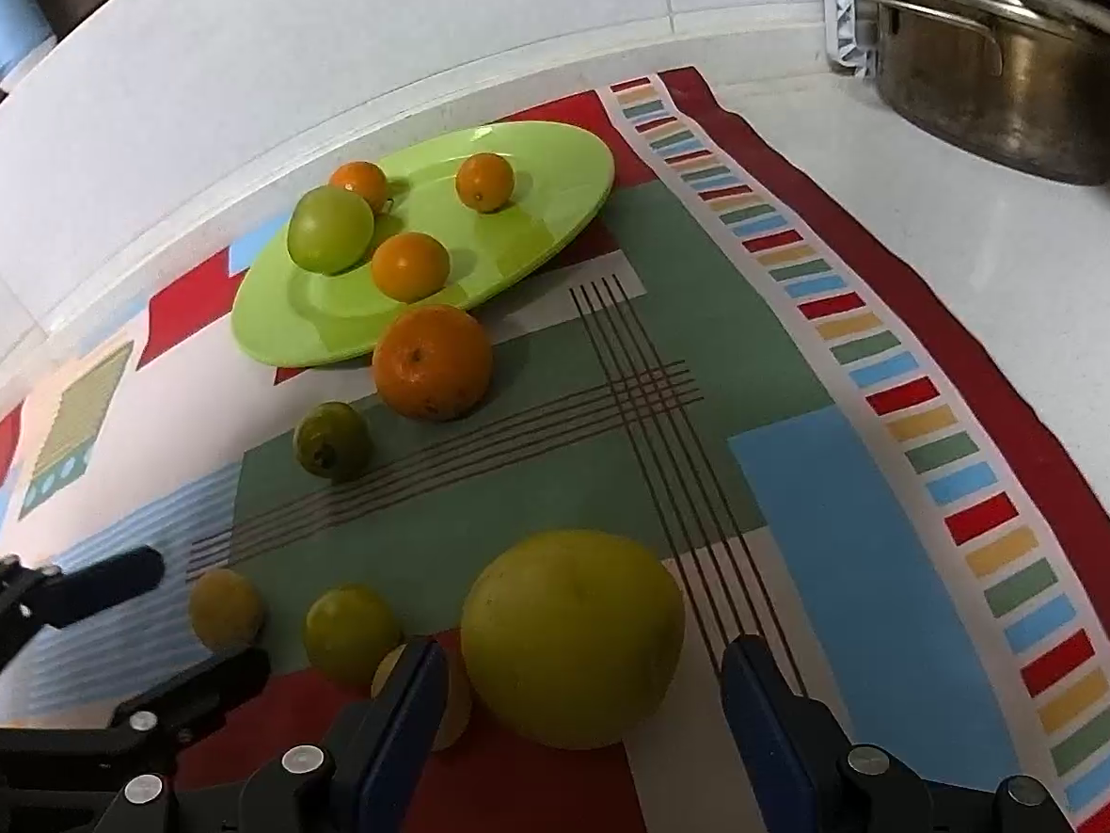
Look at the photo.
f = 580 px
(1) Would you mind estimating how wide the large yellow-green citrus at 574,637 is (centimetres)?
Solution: 4.7 centimetres
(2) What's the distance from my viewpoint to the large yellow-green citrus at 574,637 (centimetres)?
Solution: 10.6 centimetres
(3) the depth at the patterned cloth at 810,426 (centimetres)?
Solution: 17.2 centimetres
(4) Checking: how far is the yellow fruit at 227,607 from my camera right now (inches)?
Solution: 6.3 inches
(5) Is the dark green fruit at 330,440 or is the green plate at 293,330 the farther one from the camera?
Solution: the green plate
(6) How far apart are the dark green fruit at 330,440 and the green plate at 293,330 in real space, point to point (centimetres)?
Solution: 10.2 centimetres
